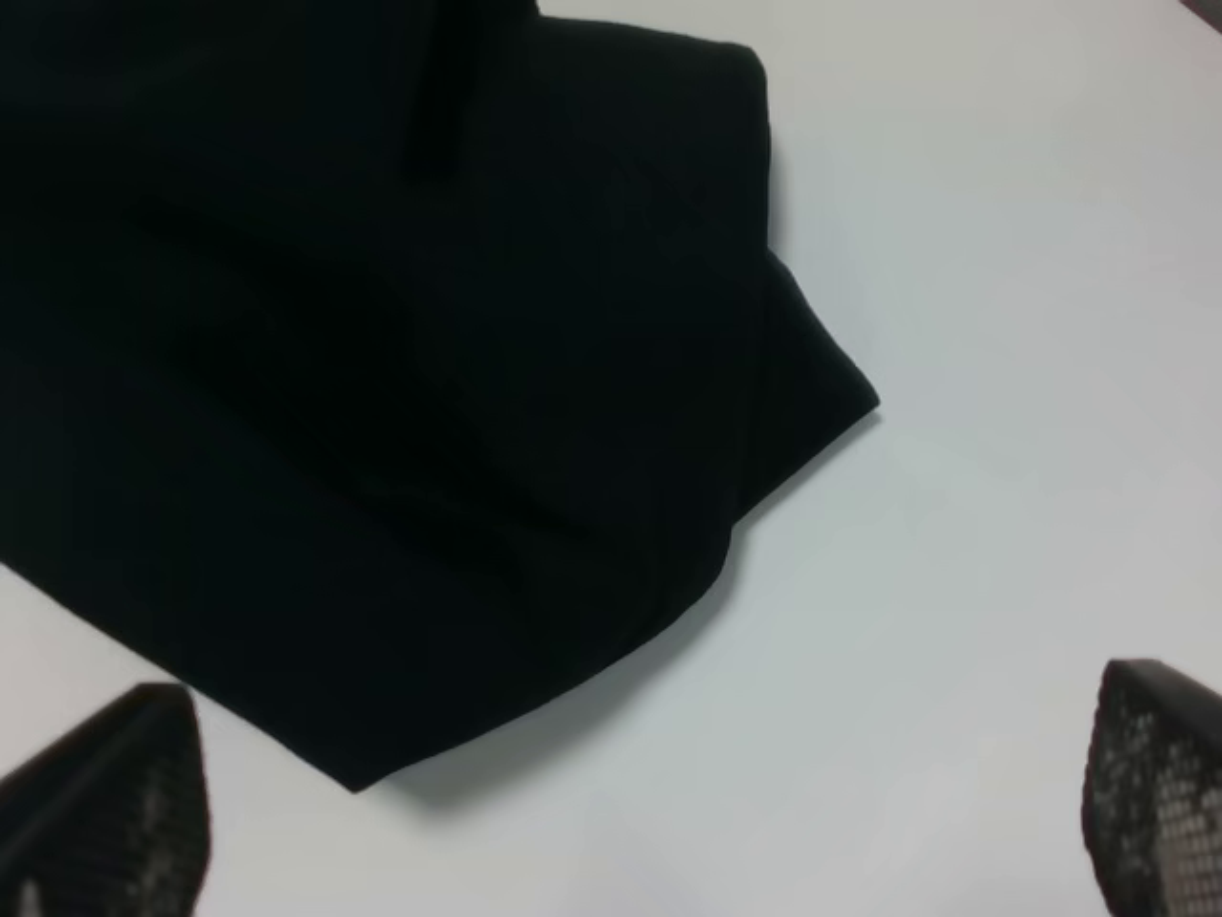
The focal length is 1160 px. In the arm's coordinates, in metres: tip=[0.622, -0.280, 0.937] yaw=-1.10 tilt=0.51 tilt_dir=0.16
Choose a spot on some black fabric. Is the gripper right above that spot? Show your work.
Black fabric: pixel (413, 354)
Where the gripper would land: (485, 639)
Gap right in the picture ≈ -0.018 m
Gap up in the picture ≈ 0.072 m
Picture right, in the arm's axes = (cos(yaw), sin(yaw)) = (cos(-1.10), sin(-1.10)) = (0.454, -0.891)
Picture up, in the arm's axes = (-sin(yaw), cos(yaw)) = (0.891, 0.454)
Move = gap right × picture right + gap up × picture up = -0.018 × (0.454, -0.891) + 0.072 × (0.891, 0.454) = (0.056, 0.049) m
New position = tip + move = (0.622, -0.280) + (0.056, 0.049) = (0.678, -0.231) m
Length of the move = √(0.056² + 0.049²) = 0.074 m
Lined up (within 0.02 m)? 0.074 ≥ 0.02, so no
